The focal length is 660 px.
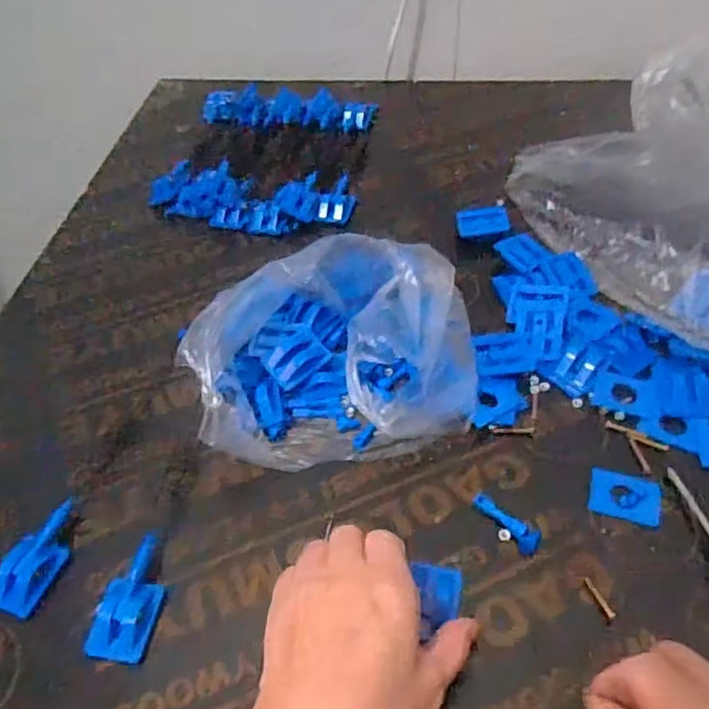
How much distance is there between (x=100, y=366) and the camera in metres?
0.526

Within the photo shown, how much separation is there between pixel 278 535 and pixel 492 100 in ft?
1.973

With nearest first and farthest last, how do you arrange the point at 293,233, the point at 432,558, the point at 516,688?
the point at 516,688 → the point at 432,558 → the point at 293,233

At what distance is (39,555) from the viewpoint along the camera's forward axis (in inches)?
16.16

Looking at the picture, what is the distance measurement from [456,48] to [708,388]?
1.871ft

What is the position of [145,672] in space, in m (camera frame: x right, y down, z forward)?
(-0.116, 0.177, 0.365)

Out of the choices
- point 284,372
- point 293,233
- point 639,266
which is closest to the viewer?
point 284,372

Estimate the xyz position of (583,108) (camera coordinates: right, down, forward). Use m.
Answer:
(0.253, -0.273, 0.746)

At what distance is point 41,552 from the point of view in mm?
412

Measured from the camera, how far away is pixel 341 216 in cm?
66.1

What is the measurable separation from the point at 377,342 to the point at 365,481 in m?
0.098

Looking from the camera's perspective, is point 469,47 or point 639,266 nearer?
point 639,266

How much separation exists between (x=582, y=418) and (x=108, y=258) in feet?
1.478

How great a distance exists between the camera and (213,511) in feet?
1.387

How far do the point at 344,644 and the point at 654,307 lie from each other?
38.6 cm

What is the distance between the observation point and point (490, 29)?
82.7 centimetres

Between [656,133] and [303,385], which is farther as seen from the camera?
[656,133]

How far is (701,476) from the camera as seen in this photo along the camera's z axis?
0.440m

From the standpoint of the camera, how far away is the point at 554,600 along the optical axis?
15.22 inches

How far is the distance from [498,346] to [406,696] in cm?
27.6

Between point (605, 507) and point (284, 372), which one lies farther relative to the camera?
point (284, 372)

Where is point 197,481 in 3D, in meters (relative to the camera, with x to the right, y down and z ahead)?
(-0.105, 0.085, 0.440)

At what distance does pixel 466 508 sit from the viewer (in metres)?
0.428
